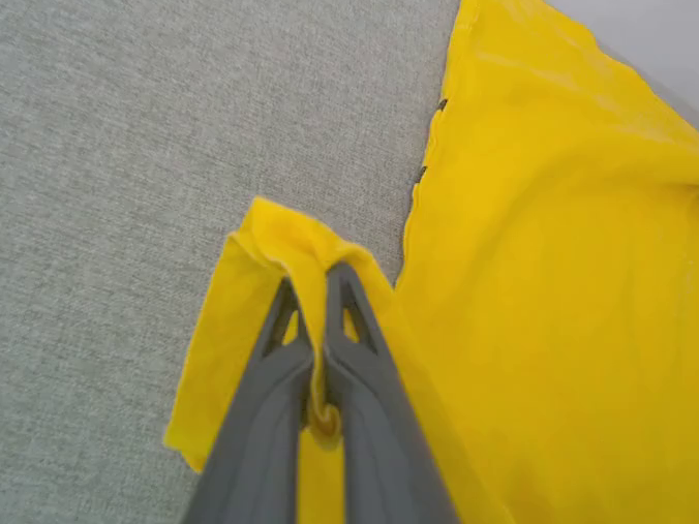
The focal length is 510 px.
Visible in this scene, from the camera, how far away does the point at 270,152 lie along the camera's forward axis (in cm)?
17.9

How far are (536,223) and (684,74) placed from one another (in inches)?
19.46

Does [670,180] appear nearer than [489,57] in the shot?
No

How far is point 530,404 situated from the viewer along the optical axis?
198mm

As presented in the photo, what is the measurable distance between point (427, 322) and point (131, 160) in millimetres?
112

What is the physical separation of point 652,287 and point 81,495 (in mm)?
258

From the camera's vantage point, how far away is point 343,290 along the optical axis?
0.094 m

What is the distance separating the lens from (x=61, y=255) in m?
0.139

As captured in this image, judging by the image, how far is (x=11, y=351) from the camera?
0.423 feet

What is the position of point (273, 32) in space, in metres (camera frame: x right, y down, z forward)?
(-0.031, -0.093, 0.199)

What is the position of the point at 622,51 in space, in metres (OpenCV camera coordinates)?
(0.305, -0.235, 0.552)

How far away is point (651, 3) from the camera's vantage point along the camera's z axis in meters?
0.496

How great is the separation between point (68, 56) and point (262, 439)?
0.147 meters

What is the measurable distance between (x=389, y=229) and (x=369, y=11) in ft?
0.379

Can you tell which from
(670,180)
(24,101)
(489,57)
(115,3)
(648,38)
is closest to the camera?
(24,101)

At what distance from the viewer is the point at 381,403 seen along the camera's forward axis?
2.80 inches

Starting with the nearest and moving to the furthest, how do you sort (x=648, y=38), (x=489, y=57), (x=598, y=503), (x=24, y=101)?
1. (x=24, y=101)
2. (x=598, y=503)
3. (x=489, y=57)
4. (x=648, y=38)

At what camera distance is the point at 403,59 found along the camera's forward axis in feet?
0.764

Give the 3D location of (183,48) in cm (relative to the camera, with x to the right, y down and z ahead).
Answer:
(-6.0, -7.7, 17.6)

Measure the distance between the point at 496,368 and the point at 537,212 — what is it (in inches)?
3.18

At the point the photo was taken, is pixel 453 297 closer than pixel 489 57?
Yes

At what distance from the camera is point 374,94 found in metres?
0.214
